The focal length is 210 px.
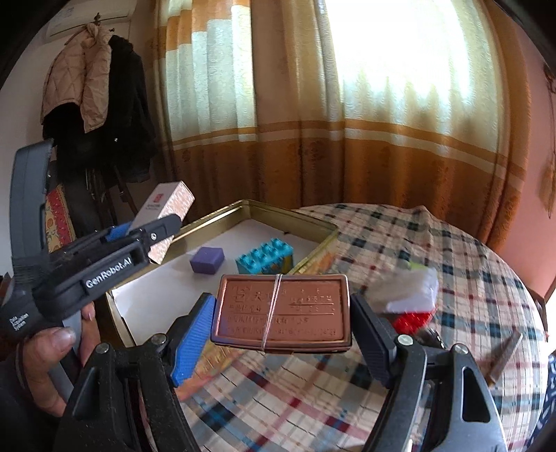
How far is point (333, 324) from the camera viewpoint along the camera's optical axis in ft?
0.322

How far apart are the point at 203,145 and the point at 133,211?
60.4cm

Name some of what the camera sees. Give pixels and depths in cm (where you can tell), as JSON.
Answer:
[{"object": "copper tin", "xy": [281, 309], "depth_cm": 10.7}, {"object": "red brick", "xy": [413, 319], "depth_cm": 17.9}, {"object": "rack", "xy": [97, 19]}, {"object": "teal brick block", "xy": [263, 259], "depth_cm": 23.7}, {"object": "purple cube", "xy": [206, 261], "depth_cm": 27.5}, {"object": "round table", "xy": [468, 264]}]

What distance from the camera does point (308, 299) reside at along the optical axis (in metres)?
0.109

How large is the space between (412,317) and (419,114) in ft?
2.042

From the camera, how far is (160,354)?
63 millimetres

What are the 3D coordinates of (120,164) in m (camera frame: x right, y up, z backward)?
(-0.914, 0.425, -0.914)

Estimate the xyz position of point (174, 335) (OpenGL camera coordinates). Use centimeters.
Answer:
(-4.4, -4.0, -7.5)

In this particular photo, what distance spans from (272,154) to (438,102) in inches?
23.20

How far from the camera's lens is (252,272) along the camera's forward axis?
22.6 cm

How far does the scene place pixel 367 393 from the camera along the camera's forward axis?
0.141 meters

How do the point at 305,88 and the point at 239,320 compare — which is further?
the point at 305,88

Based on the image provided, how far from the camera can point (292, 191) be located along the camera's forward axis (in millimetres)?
816

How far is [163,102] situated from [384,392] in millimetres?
1687

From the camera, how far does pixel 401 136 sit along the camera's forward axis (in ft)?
1.636

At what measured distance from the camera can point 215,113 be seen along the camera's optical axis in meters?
0.894

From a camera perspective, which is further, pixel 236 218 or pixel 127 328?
pixel 236 218

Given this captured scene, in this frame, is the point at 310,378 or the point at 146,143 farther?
the point at 146,143
